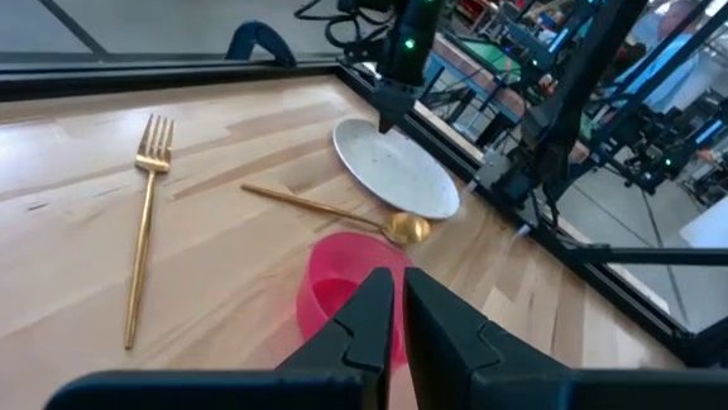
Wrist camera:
pixel (199, 339) distance from lens - 26.6 cm
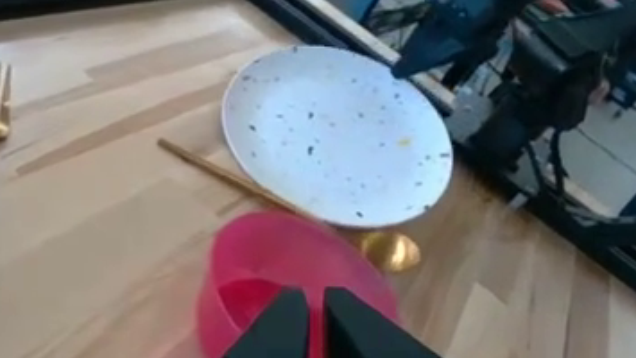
pixel (271, 267) distance from lens - 36.9 cm
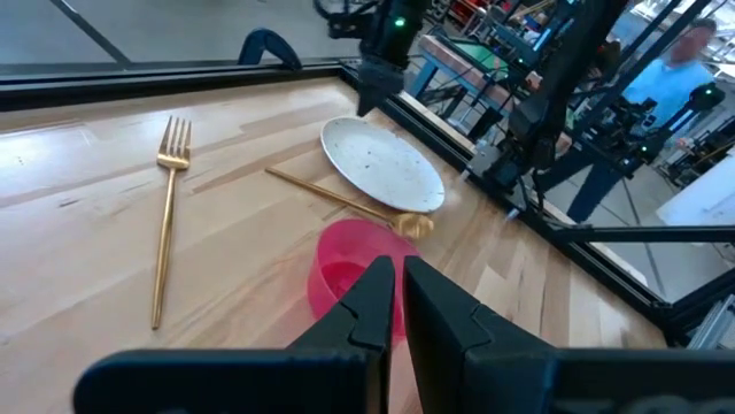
pixel (203, 300) distance from lens - 27.3 cm
